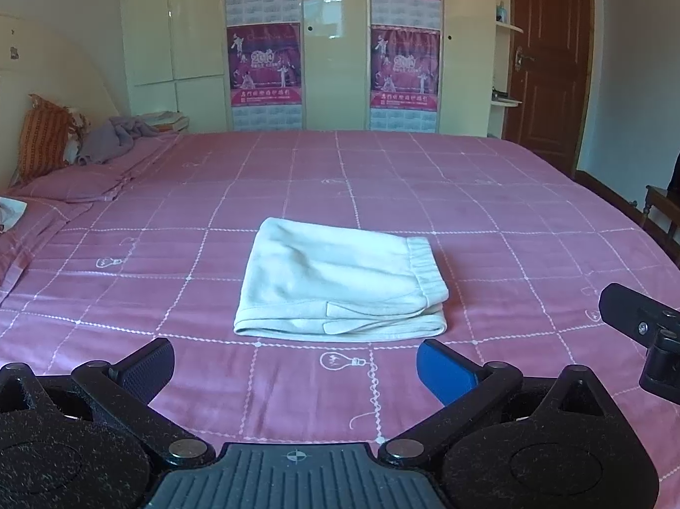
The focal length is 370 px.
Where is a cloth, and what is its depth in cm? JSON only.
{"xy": [314, 282], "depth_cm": 54.2}
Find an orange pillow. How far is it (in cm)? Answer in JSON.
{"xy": [44, 133], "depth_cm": 100.4}
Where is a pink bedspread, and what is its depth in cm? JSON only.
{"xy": [526, 247], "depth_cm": 66.6}
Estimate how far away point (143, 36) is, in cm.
169.1
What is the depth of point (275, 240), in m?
0.629
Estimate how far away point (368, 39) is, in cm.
171.0
